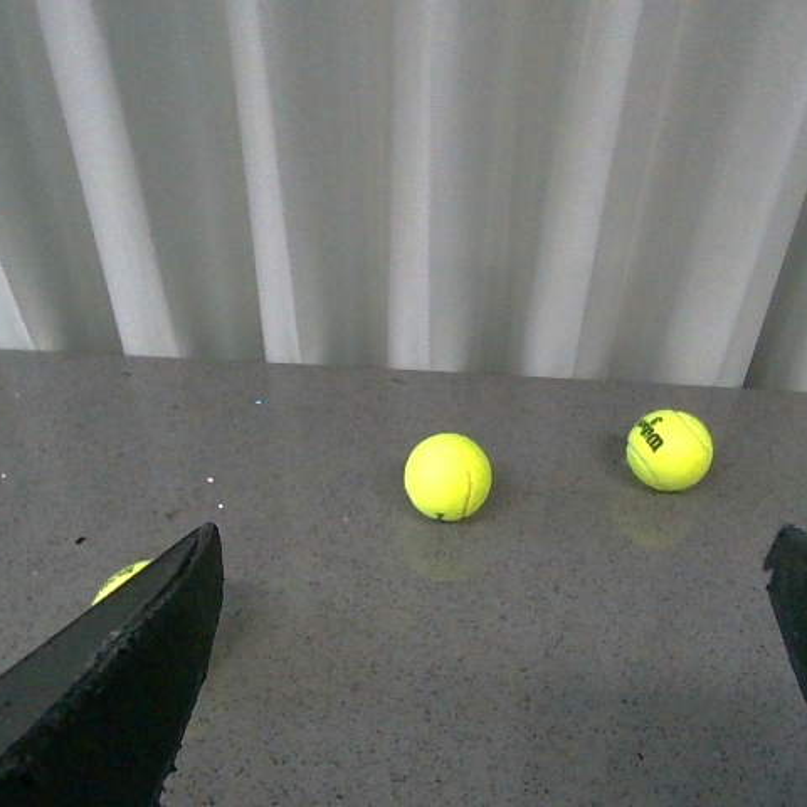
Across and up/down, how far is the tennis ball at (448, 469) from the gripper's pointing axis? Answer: Right by 0.6 cm, then down by 21.5 cm
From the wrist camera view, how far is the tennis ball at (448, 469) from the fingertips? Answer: About 39.6 cm
